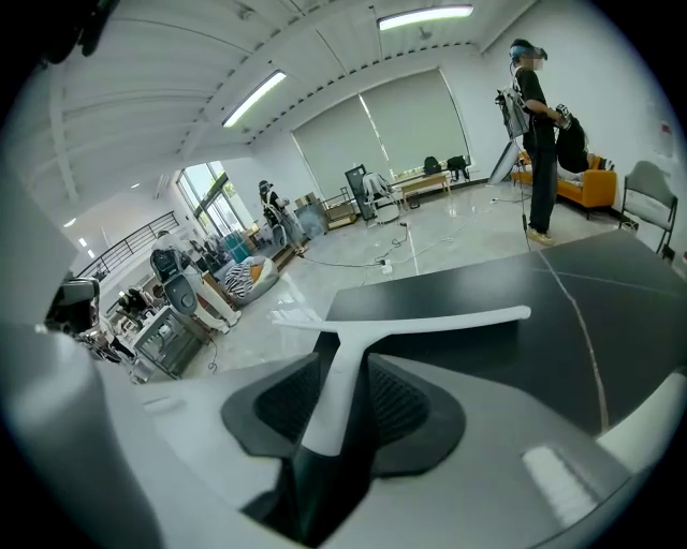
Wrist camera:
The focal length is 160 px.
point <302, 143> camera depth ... 3.2 metres.
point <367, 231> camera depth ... 2.8 metres.
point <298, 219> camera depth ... 3.7 metres.
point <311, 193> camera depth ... 3.7 metres.
